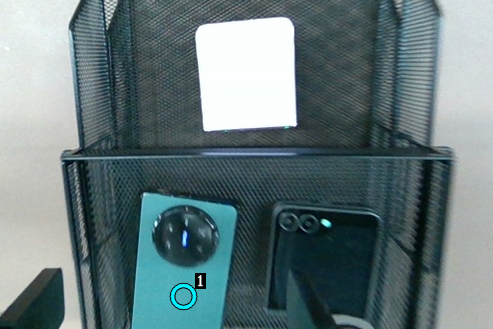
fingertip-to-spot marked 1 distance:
132 millimetres
